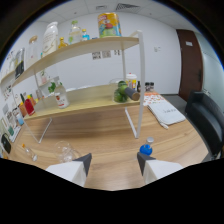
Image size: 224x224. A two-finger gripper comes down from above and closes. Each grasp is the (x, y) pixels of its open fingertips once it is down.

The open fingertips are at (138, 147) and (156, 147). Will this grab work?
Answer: No

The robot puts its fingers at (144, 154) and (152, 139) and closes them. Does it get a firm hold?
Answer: Yes

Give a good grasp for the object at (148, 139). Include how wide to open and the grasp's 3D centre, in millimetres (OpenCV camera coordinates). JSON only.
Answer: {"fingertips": [[138, 150], [155, 142]], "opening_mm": 58, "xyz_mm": [97, 92, 211]}

